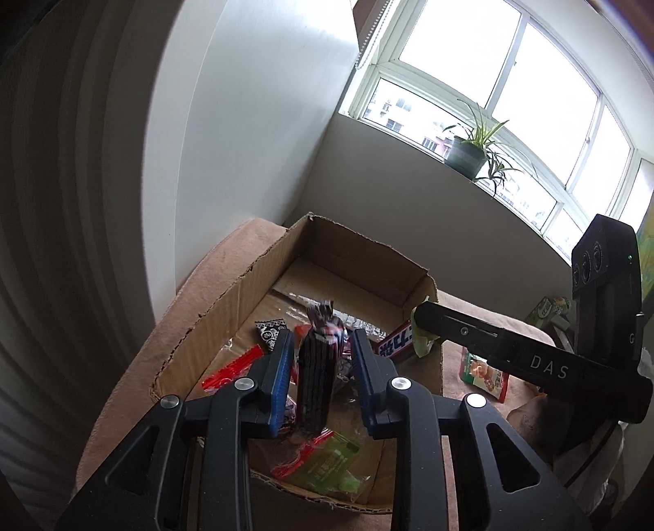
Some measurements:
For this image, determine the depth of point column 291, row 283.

274 mm

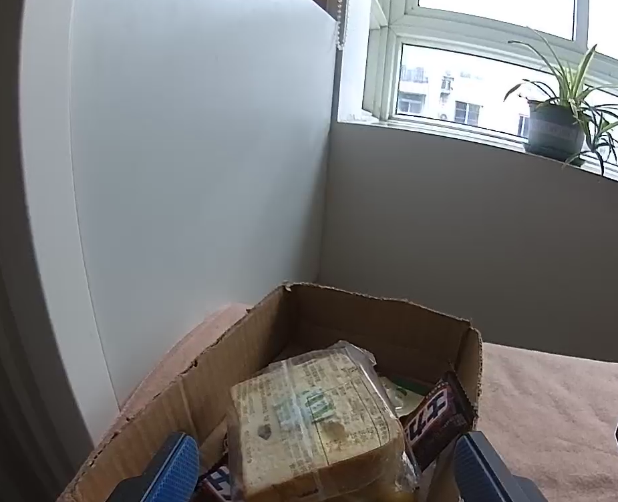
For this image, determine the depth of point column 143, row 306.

287 mm

